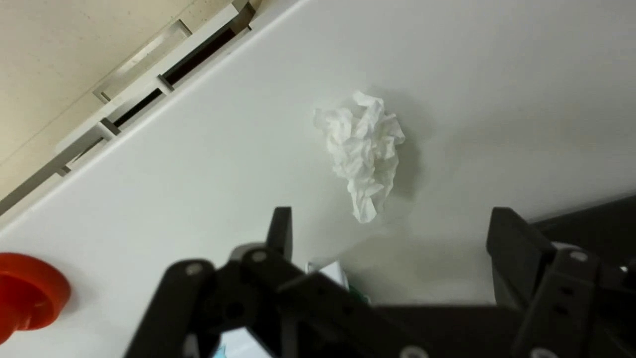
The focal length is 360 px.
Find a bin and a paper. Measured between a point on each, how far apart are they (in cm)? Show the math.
Bin: pixel (598, 224), depth ≈ 27.9 cm
Paper: pixel (365, 149), depth ≈ 23.5 cm
Difference across the image ≈ 19.2 cm
Depth difference = 27.9 − 23.5 = 4.4 cm
Straight-line distance = √(difference across the image² + depth difference²) = √(19.2² + 4.4²) = 19.7 cm
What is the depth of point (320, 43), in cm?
21.7
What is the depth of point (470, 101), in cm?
24.6
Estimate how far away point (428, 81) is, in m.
0.236
